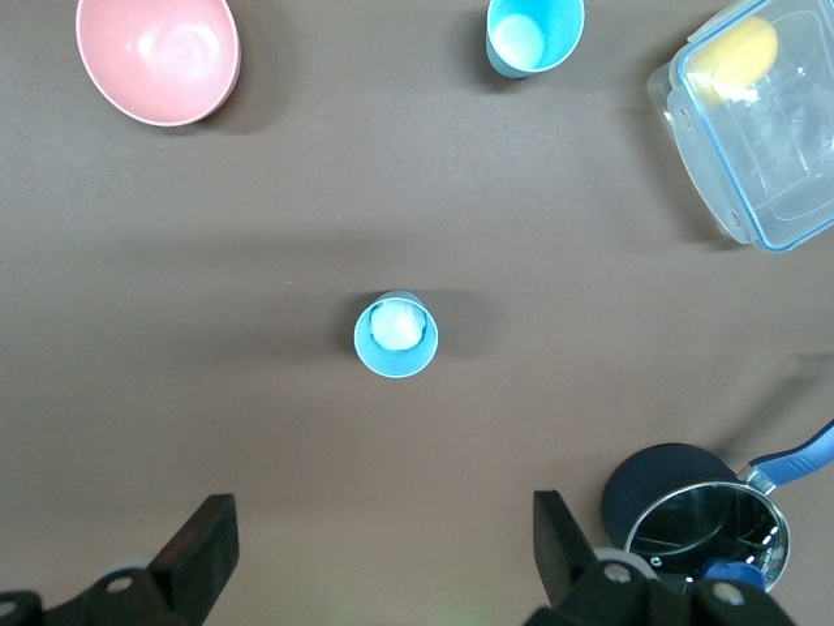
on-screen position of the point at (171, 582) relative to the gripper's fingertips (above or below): below
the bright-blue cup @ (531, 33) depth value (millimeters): 460
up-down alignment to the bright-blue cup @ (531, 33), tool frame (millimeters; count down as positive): -282
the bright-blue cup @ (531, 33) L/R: right
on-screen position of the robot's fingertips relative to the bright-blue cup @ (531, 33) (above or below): below
